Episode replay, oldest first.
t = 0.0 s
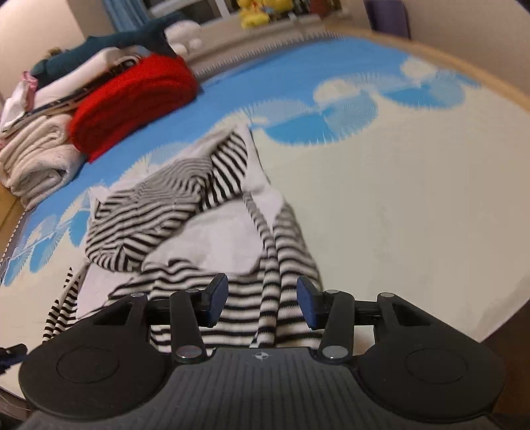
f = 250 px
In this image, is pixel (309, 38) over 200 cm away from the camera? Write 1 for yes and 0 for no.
0
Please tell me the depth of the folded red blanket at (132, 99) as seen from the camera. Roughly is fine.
78 cm.
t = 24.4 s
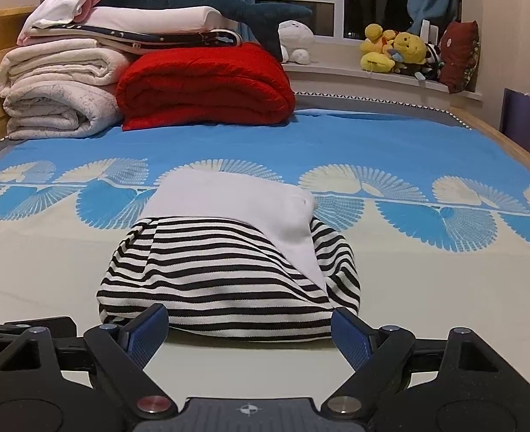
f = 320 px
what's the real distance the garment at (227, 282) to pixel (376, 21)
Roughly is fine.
233 cm.
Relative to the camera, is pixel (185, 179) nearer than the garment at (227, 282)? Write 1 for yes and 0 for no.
0
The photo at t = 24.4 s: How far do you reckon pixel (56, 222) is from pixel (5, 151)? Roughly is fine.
76 cm.
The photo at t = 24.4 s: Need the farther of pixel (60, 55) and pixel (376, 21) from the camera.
Pixel (376, 21).
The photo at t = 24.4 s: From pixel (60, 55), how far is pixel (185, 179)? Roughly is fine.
94 cm.
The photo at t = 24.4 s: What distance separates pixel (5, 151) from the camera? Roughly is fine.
93 cm.
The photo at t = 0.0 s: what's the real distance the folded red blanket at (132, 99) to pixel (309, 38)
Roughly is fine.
103 cm.
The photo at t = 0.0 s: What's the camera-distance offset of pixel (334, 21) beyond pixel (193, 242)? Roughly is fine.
72 cm.
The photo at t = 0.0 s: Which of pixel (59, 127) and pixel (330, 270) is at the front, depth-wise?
Pixel (330, 270).
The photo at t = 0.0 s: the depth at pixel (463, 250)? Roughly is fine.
23 cm.
